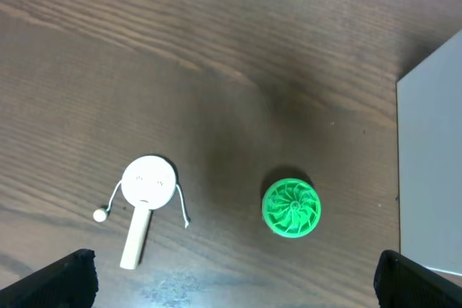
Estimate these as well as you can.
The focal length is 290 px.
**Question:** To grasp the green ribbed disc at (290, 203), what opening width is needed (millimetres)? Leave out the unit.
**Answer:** 50

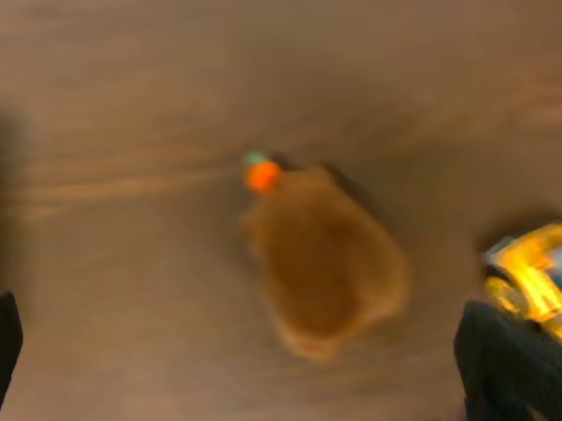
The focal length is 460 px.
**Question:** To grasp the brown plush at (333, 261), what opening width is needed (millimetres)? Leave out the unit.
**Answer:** 78

